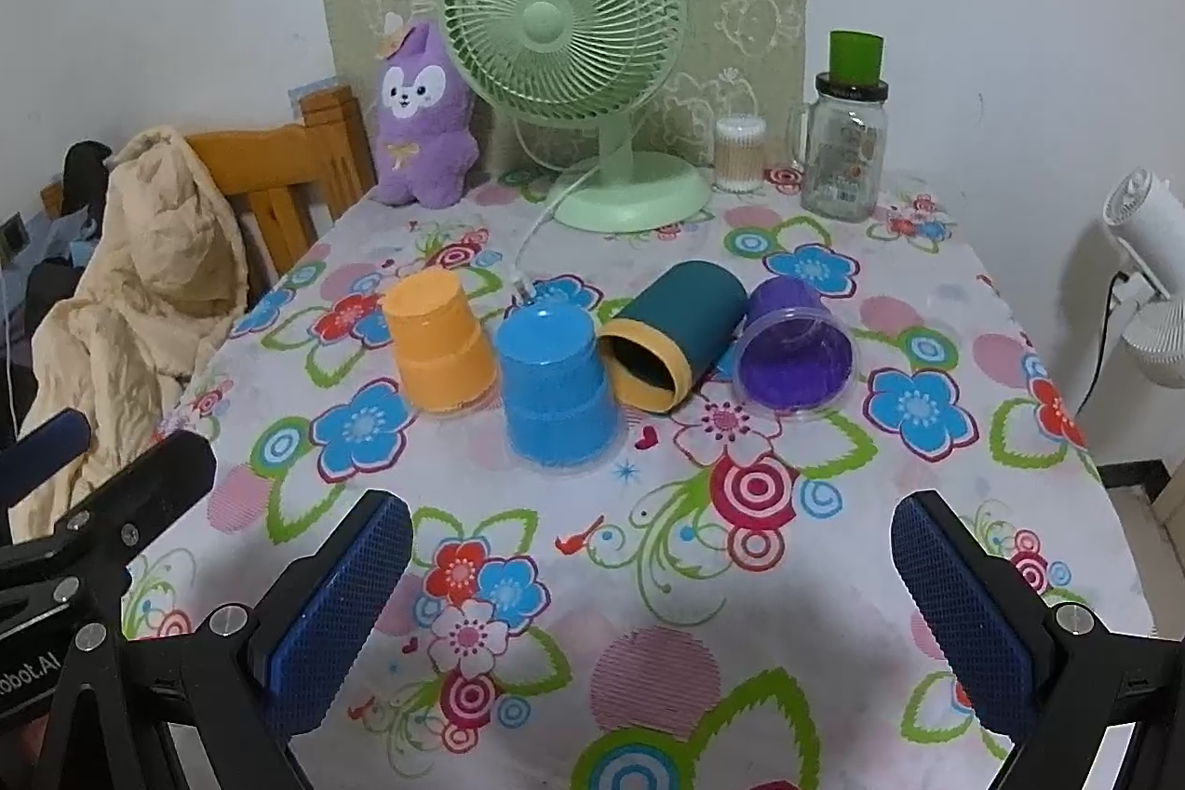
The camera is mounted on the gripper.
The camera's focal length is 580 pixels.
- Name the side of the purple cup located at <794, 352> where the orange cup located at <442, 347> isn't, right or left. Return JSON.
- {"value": "right"}
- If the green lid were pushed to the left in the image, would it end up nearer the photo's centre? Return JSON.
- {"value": "yes"}
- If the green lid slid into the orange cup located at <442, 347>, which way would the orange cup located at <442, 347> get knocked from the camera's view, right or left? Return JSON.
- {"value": "left"}
